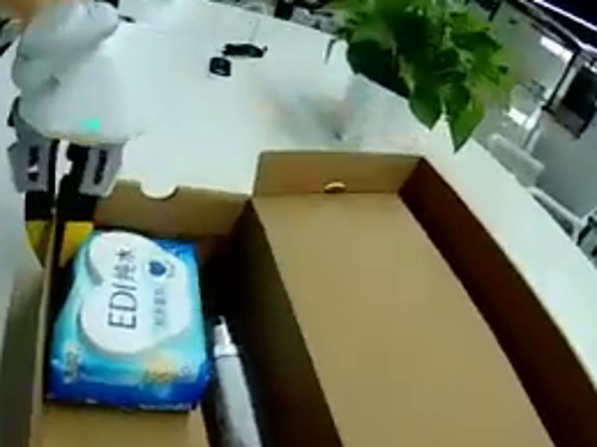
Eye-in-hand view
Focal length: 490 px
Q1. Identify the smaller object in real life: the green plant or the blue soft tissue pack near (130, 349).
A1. the blue soft tissue pack

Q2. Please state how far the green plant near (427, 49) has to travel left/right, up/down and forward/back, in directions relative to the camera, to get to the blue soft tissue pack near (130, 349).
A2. left: 348 mm; down: 397 mm; back: 379 mm

